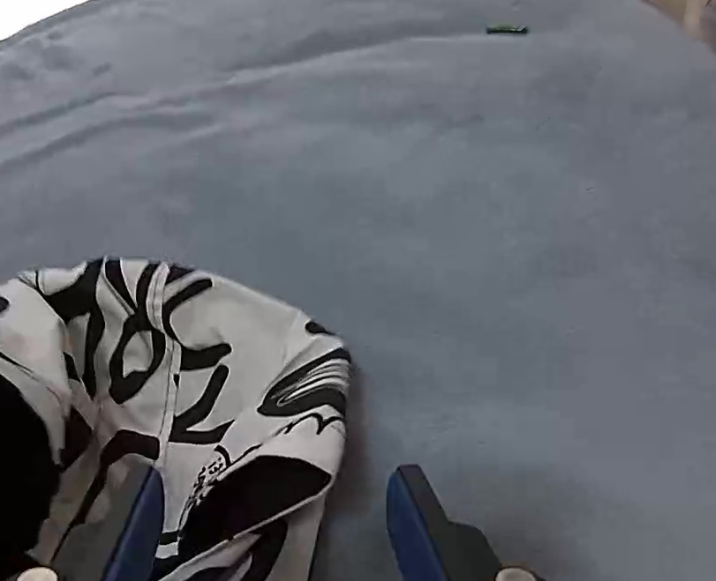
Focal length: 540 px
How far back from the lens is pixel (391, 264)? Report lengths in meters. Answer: about 0.303 meters
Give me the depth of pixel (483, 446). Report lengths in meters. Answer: about 0.238 meters
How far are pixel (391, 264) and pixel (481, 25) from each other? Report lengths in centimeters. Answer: about 30.1 centimeters
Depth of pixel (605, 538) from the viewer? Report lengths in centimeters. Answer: about 20.5 centimeters
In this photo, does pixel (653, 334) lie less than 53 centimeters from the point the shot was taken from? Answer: yes
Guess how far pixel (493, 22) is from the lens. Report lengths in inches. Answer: about 18.2 inches
